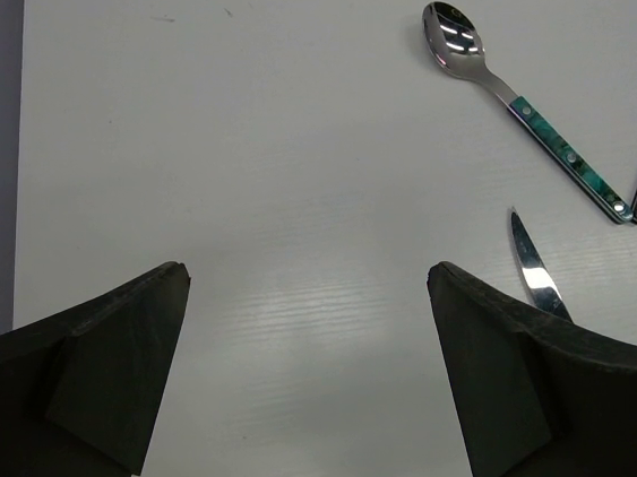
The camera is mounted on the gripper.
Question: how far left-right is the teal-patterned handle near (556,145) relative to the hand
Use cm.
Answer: 17.1 cm to the right to line up with the teal-patterned handle near (556,145).

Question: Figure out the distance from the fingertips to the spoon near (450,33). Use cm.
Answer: Distance is 25.7 cm.

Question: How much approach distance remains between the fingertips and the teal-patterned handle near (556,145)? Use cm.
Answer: 15.6 cm forward.

